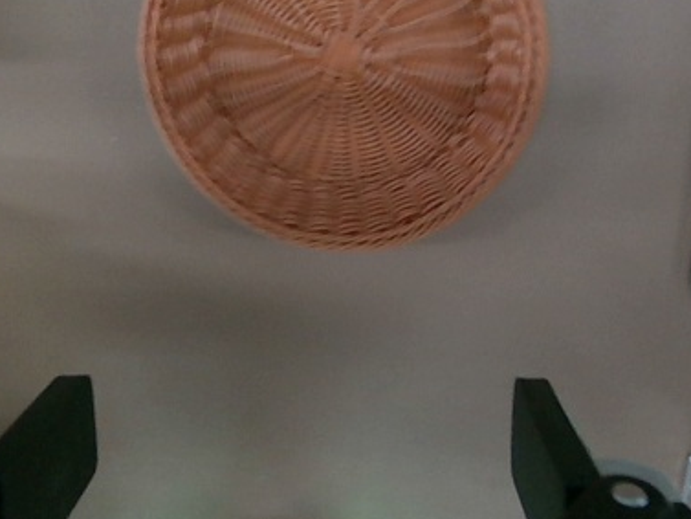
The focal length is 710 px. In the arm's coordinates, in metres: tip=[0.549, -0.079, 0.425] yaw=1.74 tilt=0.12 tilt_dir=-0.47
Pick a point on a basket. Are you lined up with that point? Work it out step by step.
Basket: pixel (345, 44)
Where the gripper would land: (381, 91)
Gap right in the image ≈ -0.026 m
Gap up in the image ≈ 0.036 m
Image right, in the arm's axes = (cos(yaw), sin(yaw)) = (cos(1.74), sin(1.74)) = (-0.168, 0.986)
Image up, in the arm's axes = (-sin(yaw), cos(yaw)) = (-0.986, -0.168)
Move = gap right × image right + gap up × image up = -0.026 × (-0.168, 0.986) + 0.036 × (-0.986, -0.168) = (-0.031, -0.032) m
New position = tip + move = (0.549, -0.079) + (-0.031, -0.032) = (0.518, -0.111) m
Distance to move = √((-0.031)² + (-0.032)²) = 0.045 m
Lined up (within 0.02 m)? 0.045 ≥ 0.02, so no
